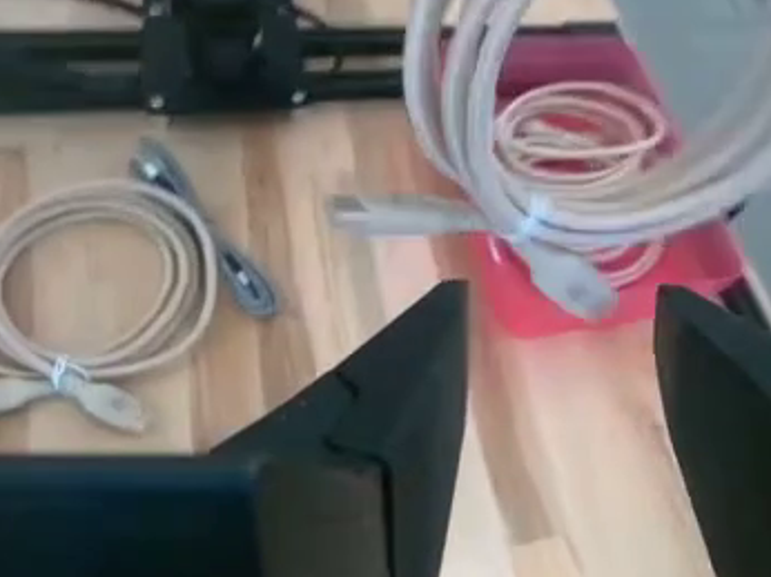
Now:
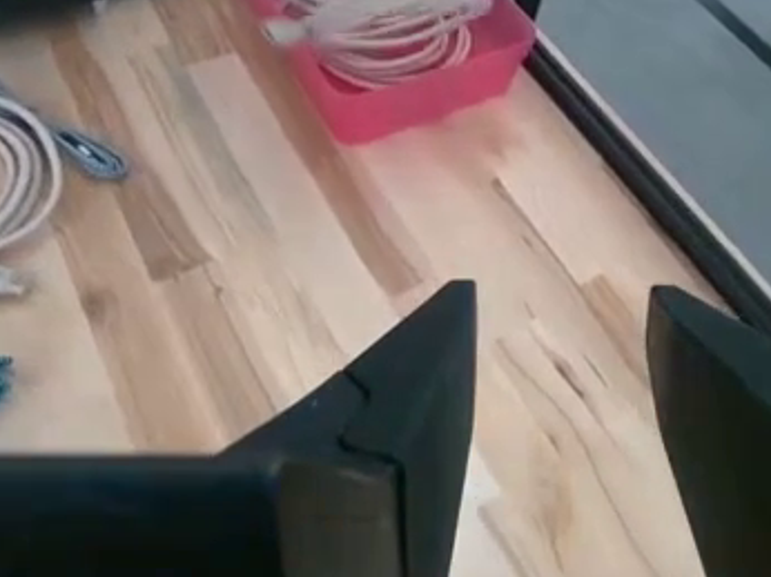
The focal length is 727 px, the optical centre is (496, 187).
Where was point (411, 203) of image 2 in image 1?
[559, 429]
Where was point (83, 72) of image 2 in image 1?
[264, 183]
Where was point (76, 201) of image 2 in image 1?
[220, 334]
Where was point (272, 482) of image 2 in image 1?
on the gripper
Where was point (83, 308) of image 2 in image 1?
hidden
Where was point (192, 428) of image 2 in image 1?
out of view
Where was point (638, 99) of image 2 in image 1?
out of view
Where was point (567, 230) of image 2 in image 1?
hidden
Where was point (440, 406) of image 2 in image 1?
on the gripper
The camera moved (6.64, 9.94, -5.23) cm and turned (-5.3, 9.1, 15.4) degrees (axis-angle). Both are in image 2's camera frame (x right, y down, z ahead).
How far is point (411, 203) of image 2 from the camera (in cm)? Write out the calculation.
Same point in image 1: (559, 429)
Lens distortion: small
With the camera's turn undone = (559, 429) rotated by (5.3, -9.1, -15.4) degrees = (496, 346)
Disparity in y = 346 - 203 = 143 px
Pixels from centre = 346 - 187 = 159 px
Depth = (focal length * move down - pixels from centre * move ahead) / disparity = (727 * 9.94 - 159 * (-5.23)) / 143 = (7226.38 - (-831.57)) / 143 = 8057.95 / 143 = 56.3 cm
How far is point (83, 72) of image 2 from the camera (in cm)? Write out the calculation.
Same point in image 1: (264, 183)
Lens distortion: small
With the camera's turn undone = (264, 183) rotated by (5.3, -9.1, -15.4) degrees = (129, 196)
Disparity in y = 196 - 72 = 124 px
Pixels from centre = 196 - 187 = 9 px
Depth = (focal length * move down - pixels from centre * move ahead) / disparity = (727 * 9.94 - 9 * (-5.23)) / 124 = (7226.38 - (-47.07)) / 124 = 7273.45 / 124 = 58.7 cm
